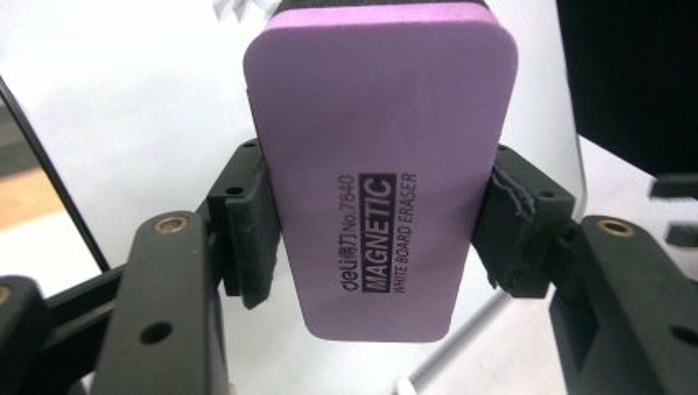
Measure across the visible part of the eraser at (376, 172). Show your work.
Actual span ≈ 5.6 cm
Opposite edges: (271, 174), (491, 170)
Span in the image = sqrt((491 - 271)^2 + (174 - 170)^2) = 220 px
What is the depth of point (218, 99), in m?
0.167
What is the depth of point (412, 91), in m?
0.078
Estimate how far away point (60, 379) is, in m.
0.064
